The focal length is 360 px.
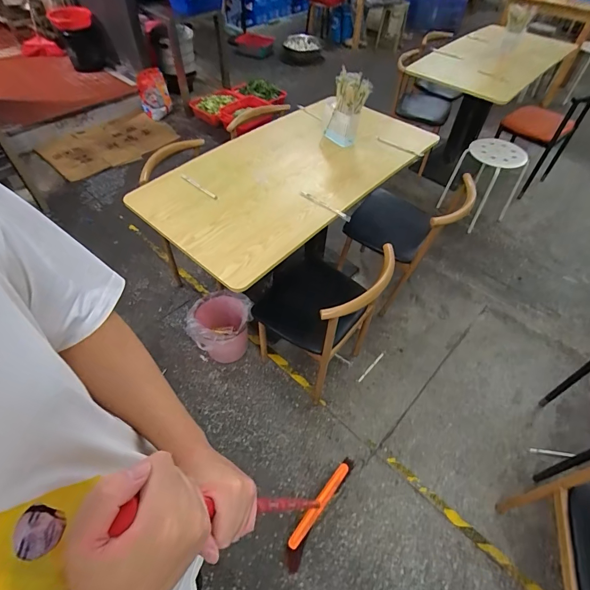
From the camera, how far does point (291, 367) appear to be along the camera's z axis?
156.4cm

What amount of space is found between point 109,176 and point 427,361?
2323 millimetres

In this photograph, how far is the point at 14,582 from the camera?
0.220 m

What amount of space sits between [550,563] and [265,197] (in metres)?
1.510

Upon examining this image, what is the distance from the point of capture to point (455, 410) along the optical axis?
1498mm

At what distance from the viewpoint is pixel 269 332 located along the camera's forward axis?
1.681 m

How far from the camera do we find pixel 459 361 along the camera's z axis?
1.643 metres

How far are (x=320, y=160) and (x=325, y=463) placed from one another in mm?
1143

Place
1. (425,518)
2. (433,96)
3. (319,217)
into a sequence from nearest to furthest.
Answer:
1. (319,217)
2. (425,518)
3. (433,96)

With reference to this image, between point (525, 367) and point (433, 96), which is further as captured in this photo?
point (433, 96)

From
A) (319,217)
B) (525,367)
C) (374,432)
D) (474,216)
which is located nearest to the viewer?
(319,217)

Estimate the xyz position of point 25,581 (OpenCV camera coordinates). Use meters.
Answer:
(-0.172, 0.183, 0.226)

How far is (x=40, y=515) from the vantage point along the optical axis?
0.804 ft

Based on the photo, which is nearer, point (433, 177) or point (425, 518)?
point (425, 518)

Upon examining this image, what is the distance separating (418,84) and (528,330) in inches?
62.53

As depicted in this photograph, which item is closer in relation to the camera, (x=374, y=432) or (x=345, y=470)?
(x=345, y=470)

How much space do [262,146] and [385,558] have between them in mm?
1551

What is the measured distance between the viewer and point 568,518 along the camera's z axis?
95.6cm

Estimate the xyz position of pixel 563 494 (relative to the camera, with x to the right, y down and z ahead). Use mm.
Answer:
(710, 528, 951)

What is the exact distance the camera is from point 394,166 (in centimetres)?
132.9

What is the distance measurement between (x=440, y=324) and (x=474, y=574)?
0.959 metres

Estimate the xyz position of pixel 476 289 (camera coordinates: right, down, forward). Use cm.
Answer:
(95.0, -2.8, 188.0)

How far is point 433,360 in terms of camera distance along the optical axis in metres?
1.635
